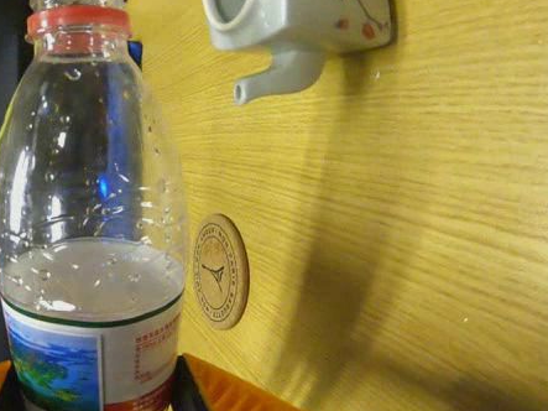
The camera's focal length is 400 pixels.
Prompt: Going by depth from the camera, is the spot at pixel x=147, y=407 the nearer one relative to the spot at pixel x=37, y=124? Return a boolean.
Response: false

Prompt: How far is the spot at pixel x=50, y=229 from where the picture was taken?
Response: approx. 84 millimeters

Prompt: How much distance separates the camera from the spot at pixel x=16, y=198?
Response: approx. 82 millimeters

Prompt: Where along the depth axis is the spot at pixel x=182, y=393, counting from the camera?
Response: approx. 119 millimeters

